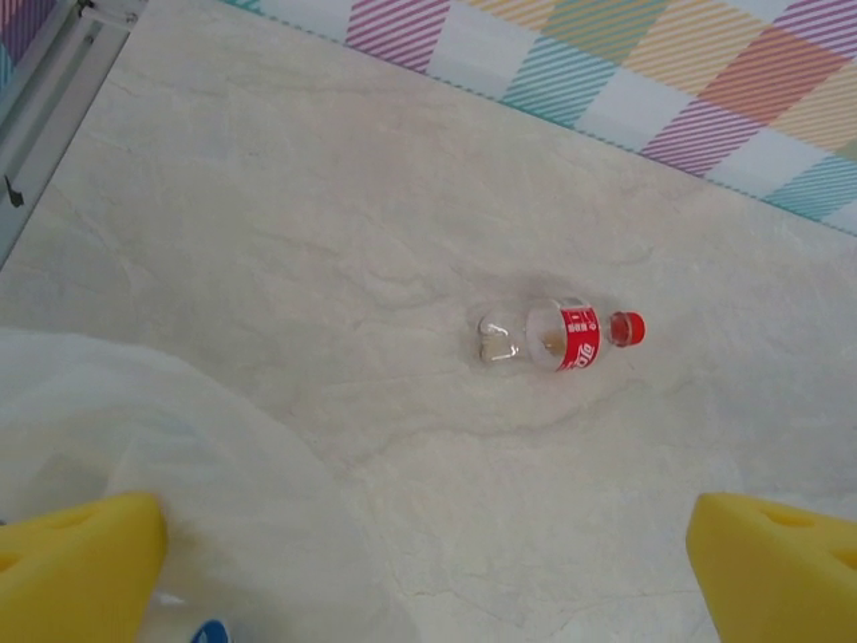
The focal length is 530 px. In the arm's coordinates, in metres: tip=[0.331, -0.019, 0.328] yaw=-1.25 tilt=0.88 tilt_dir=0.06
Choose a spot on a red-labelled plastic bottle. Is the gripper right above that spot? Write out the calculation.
Red-labelled plastic bottle: pixel (552, 334)
Where the gripper would land: (291, 535)
Gap right in the picture ≈ 0.191 m
Gap up in the picture ≈ 0.149 m
Picture right, in the arm's axes = (cos(yaw), sin(yaw)) = (cos(-1.25), sin(-1.25)) = (0.315, -0.949)
Picture up, in the arm's axes = (-sin(yaw), cos(yaw)) = (0.949, 0.315)
Move = gap right × picture right + gap up × picture up = 0.191 × (0.315, -0.949) + 0.149 × (0.949, 0.315) = (0.202, -0.134) m
Goal = tip + move = (0.331, -0.019) + (0.202, -0.134) = (0.533, -0.153) m
Length of the move = √(0.202² + (-0.134)²) = 0.242 m
Lined up (within 0.02 m)? 0.242 ≥ 0.02, so no
